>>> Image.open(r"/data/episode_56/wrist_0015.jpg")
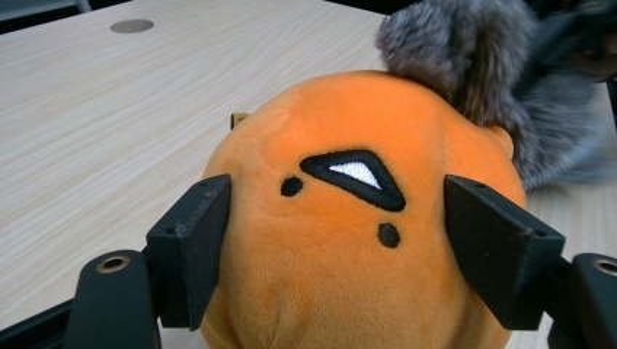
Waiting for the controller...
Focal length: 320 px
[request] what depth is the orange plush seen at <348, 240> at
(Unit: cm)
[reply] Around 7.2 cm
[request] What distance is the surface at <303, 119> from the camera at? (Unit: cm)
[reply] Around 8.8 cm
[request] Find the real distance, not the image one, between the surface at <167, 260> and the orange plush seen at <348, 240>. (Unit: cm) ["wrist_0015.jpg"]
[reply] Around 3.8 cm
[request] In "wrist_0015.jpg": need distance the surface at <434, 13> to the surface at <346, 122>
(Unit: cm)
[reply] Around 7.2 cm
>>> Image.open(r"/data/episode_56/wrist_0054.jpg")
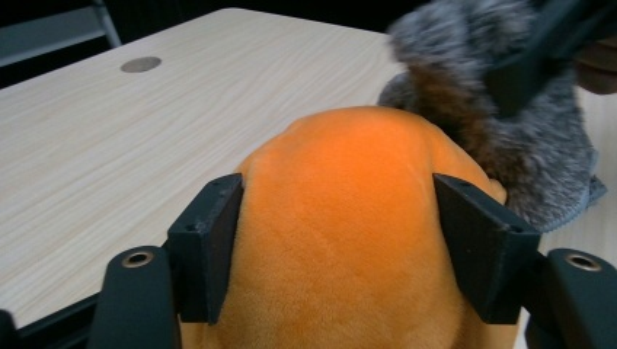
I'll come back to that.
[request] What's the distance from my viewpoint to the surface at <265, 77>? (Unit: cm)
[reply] Around 36.4 cm
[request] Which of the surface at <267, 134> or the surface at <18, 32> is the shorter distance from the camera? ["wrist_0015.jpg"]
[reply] The surface at <267, 134>
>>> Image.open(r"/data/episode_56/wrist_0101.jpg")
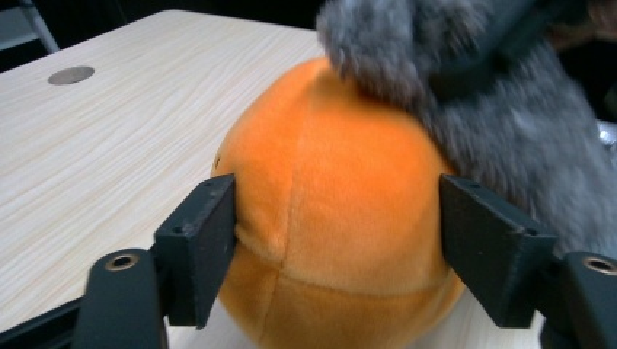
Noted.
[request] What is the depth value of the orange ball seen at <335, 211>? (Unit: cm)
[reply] Around 8.1 cm
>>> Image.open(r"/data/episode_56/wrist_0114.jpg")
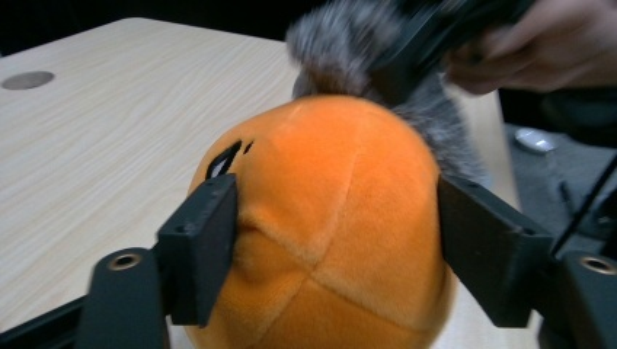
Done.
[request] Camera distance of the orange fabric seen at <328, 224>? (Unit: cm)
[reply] Around 8.3 cm
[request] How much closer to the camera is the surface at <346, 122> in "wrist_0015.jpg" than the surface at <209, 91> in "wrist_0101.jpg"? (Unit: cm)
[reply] 26.1 cm
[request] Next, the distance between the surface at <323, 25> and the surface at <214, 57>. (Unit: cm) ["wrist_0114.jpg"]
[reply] Around 35.3 cm
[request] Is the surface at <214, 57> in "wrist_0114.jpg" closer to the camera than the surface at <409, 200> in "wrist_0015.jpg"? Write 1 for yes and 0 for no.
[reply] 0
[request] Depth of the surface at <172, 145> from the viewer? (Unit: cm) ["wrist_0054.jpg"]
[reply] Around 27.5 cm
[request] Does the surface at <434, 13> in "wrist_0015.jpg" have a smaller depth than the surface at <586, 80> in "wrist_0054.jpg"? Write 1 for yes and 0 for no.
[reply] 1
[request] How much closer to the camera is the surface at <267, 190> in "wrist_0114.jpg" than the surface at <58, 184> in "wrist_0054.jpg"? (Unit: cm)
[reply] 15.5 cm
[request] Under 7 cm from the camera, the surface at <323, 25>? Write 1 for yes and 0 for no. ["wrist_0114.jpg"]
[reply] 0
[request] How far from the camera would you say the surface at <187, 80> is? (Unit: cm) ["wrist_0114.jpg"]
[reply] Around 37.5 cm
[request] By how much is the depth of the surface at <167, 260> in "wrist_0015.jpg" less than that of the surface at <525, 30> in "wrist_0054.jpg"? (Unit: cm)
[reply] 4.0 cm
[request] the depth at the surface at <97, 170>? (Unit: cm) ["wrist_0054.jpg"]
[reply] Around 25.4 cm
